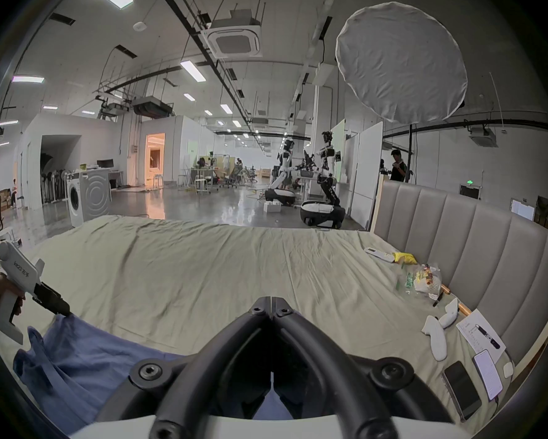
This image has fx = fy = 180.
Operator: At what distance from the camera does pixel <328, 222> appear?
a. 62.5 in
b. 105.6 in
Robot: b
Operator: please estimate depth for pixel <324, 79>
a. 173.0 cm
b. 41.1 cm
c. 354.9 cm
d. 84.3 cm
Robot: c
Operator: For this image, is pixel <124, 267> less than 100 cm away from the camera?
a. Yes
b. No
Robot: a
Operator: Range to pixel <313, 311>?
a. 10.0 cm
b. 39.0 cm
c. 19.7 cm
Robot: b
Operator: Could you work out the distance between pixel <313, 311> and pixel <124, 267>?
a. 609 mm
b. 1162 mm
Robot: a
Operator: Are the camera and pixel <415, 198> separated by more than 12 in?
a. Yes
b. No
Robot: a
